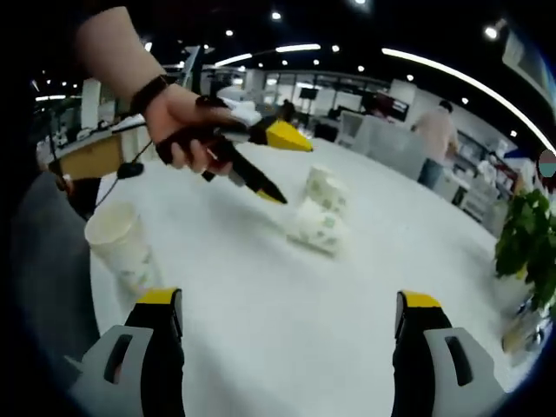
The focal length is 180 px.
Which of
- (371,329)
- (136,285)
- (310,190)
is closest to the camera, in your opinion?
(136,285)

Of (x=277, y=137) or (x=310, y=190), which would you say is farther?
(x=310, y=190)

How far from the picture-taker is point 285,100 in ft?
16.202

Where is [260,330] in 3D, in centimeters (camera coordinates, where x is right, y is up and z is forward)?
(-2.9, -12.8, 16.8)

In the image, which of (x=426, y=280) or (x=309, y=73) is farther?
(x=309, y=73)

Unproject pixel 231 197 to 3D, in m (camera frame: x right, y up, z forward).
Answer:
(-0.117, 0.030, 0.378)

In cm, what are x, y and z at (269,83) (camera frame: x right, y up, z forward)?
(-57.5, 429.1, 510.7)

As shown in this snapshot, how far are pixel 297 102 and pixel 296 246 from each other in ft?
19.475

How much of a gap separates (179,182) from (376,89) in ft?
18.829

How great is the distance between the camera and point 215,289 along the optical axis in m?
0.199

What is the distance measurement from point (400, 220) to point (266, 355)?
1.471ft

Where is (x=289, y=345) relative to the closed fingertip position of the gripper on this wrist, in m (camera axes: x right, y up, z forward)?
(-0.008, -0.086, 0.030)

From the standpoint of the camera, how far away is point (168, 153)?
19.2cm

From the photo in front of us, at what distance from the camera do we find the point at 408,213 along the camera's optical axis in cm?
47.3

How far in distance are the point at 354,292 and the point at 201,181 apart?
1.326 feet

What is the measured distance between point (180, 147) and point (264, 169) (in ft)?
1.136

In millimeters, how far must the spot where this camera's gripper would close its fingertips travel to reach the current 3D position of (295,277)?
116

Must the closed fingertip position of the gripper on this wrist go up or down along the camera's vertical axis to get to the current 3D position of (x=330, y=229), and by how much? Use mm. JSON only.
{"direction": "up", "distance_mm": 29}

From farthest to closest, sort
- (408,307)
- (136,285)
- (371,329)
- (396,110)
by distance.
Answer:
(396,110) → (371,329) → (136,285) → (408,307)

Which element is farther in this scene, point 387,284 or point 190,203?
point 190,203

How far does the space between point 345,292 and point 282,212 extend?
0.644ft

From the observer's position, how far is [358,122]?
1719mm

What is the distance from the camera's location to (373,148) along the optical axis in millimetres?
960

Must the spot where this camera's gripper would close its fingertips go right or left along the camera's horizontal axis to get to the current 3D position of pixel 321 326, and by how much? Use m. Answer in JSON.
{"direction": "right", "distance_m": 0.028}

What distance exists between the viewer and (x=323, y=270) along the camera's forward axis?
257 mm

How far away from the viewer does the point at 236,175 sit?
256mm

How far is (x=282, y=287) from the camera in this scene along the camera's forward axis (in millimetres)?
223
